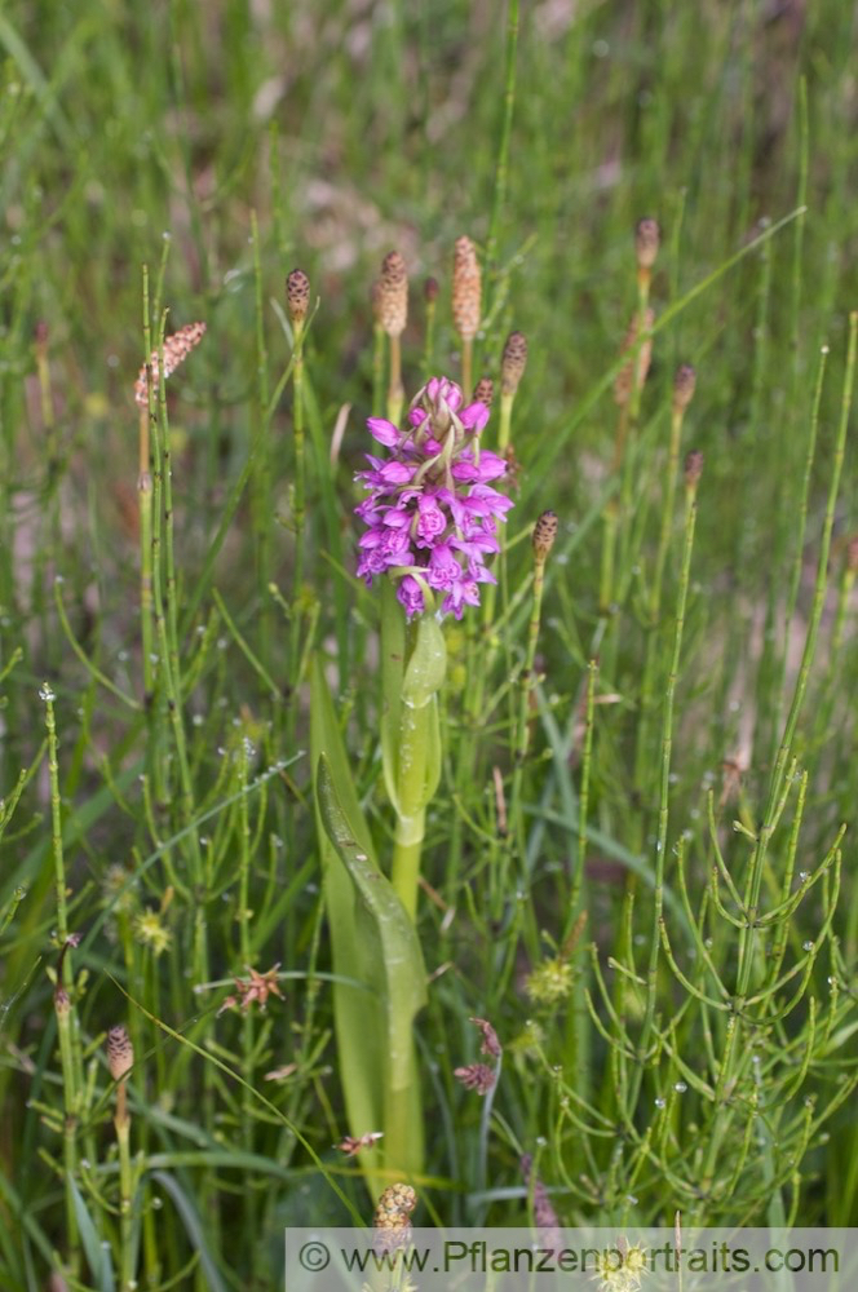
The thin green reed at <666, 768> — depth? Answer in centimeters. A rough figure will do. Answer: 47 centimeters
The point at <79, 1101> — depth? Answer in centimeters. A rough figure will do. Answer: 51 centimeters
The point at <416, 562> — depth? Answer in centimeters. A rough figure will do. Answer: 47 centimeters
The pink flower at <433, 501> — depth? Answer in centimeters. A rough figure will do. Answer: 46 centimeters
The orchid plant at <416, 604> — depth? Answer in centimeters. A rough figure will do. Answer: 47 centimeters
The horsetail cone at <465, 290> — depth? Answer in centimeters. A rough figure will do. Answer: 53 centimeters
